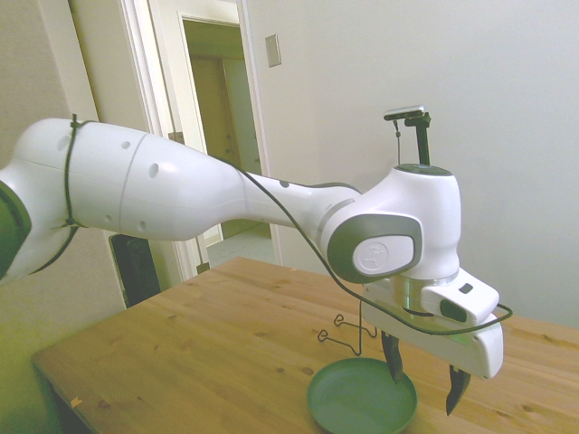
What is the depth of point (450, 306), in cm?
42.4
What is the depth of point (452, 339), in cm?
45.1
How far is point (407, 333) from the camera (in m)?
0.506
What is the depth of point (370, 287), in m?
0.539
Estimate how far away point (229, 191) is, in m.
0.402
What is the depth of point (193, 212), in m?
0.354
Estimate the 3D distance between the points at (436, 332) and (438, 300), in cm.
6.3
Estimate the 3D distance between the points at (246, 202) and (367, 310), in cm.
25.9
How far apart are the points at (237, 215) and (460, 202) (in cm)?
27.3
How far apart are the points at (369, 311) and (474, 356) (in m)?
0.158
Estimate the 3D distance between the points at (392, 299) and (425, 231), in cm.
14.2
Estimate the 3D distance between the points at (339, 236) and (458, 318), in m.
0.174
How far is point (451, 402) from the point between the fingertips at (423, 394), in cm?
5.6
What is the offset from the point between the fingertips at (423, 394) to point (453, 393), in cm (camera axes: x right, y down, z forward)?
1.9, -3.0, -5.8
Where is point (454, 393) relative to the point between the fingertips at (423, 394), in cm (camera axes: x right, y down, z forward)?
1.9, -3.1, -5.9
